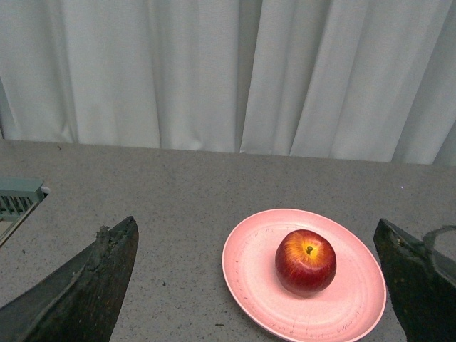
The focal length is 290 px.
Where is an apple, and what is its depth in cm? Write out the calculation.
Position in the image: (306, 260)
Edges: (306, 229), (306, 295)
Apparent span = 295 - 229 = 66 px
True span ≈ 8.2 cm
Depth = focal length × true span / apparent span = 290 × 8.2 / 66 = 36.0 cm
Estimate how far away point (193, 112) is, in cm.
65.4
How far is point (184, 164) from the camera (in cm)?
65.0
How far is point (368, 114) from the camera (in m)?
0.654
